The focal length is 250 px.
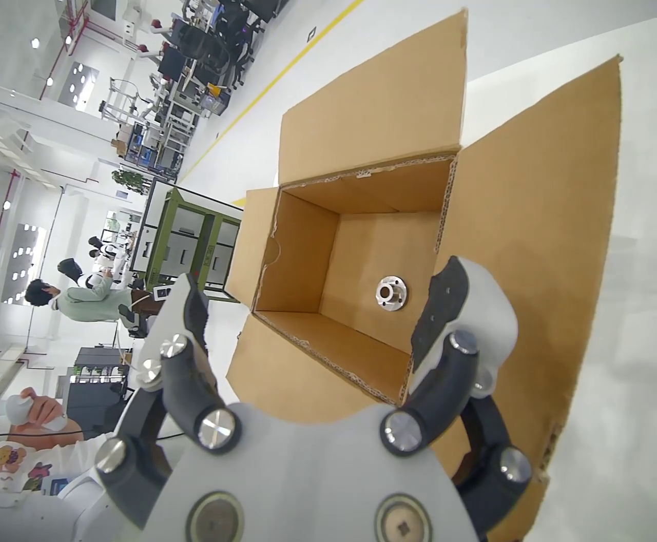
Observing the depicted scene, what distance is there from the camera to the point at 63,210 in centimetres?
513.1

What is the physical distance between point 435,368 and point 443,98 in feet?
0.767

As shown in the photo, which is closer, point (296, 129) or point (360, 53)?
point (296, 129)

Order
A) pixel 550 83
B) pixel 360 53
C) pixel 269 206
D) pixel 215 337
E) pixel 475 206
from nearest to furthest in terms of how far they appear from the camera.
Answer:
pixel 475 206 < pixel 550 83 < pixel 269 206 < pixel 360 53 < pixel 215 337

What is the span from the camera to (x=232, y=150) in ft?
10.909

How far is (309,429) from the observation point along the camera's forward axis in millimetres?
57

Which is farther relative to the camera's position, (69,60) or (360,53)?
(69,60)

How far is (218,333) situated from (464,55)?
110.38 inches

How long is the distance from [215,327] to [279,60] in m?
3.097

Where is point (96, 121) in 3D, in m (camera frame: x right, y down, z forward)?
(-4.829, -3.081, 5.030)

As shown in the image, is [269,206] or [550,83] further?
[269,206]

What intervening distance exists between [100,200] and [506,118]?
752.0 centimetres

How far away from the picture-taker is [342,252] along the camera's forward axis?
0.510 metres

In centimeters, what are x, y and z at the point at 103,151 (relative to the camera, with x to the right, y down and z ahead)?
(-478.4, -246.6, 522.1)

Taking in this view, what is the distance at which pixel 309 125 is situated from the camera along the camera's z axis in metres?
0.361

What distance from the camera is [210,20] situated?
3.343 m

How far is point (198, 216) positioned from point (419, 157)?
1.929m

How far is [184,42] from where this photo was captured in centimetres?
323.8

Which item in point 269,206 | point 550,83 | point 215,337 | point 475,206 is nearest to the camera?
point 475,206

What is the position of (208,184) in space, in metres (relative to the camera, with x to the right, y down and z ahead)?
(-1.723, -1.223, 3.836)

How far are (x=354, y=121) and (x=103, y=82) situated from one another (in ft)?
25.566

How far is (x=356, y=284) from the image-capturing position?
0.466 m

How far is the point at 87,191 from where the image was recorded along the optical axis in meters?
5.370
